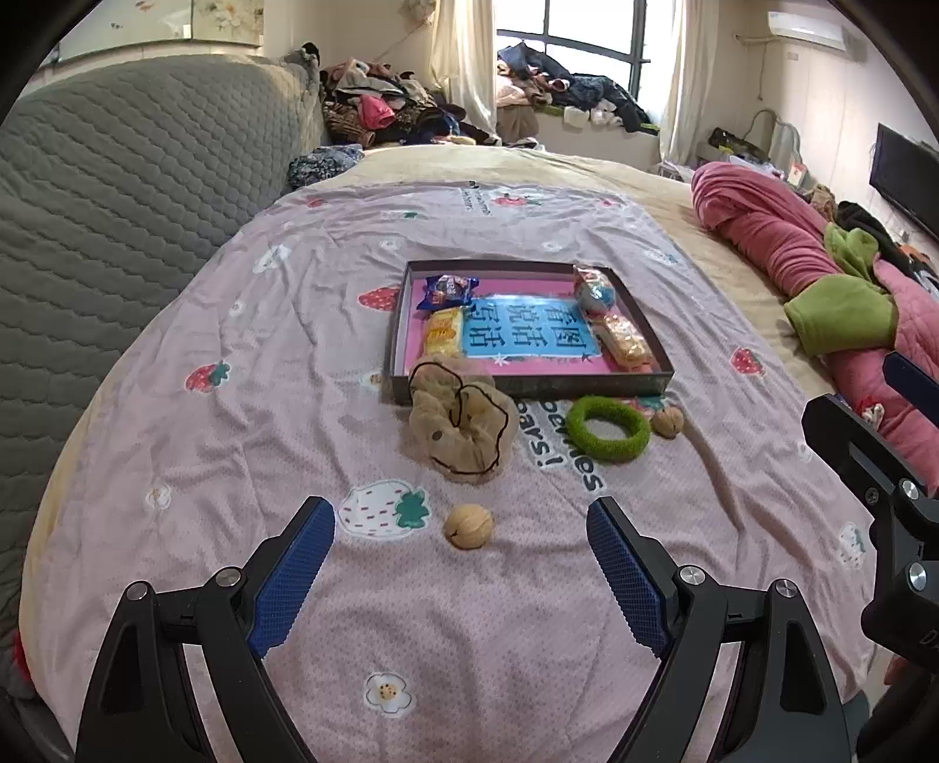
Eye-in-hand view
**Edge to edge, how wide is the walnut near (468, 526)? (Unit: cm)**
Roughly 3.4 cm.

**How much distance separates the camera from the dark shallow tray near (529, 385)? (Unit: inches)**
Roughly 13.7 in.

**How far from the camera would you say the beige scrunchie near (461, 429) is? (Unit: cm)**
Roughly 31.1 cm.

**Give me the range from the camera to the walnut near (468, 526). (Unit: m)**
Roughly 0.247 m.

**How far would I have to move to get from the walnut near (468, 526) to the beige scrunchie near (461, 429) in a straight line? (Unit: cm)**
Roughly 9.1 cm.

